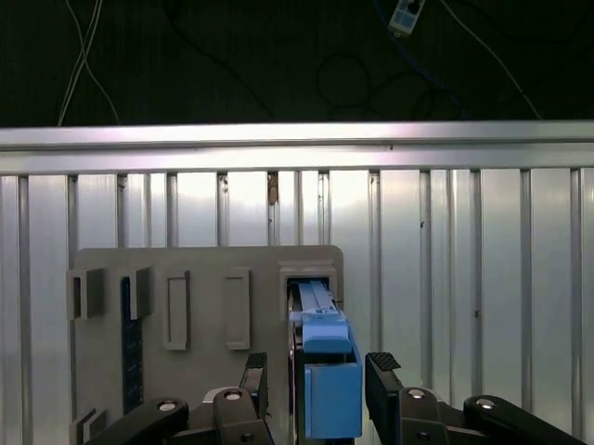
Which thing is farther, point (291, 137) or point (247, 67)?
point (247, 67)

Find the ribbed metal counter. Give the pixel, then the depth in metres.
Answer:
(483,279), 0.288 metres

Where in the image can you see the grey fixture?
[204,269]

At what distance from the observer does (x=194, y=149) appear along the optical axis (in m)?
0.291

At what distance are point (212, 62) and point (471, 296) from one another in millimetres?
1066

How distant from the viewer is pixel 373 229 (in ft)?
0.954

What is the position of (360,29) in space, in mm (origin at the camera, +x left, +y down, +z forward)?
(-198, -596, 1103)

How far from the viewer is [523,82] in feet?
3.623

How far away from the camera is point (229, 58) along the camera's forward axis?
3.643 feet

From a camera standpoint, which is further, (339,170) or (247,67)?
(247,67)

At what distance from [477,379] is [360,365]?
21.1 cm

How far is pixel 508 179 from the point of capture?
0.944 ft

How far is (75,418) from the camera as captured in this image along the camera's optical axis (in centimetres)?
29.0

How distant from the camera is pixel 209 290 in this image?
280mm

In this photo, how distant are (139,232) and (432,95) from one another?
41.58 inches

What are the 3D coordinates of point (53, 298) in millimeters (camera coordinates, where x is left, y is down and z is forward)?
(192, 58, 290)

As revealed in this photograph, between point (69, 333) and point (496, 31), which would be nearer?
point (69, 333)

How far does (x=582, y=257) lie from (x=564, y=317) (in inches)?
1.95

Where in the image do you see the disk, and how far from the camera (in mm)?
[331, 394], 130 mm

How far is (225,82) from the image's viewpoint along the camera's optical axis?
1.111 meters
